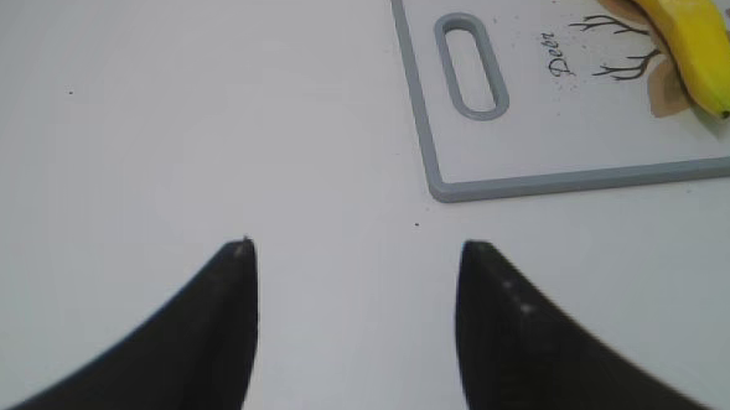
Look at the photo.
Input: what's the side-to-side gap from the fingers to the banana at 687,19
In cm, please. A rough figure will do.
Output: 24 cm to the right
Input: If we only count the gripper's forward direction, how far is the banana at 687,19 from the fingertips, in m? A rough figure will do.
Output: 0.33 m
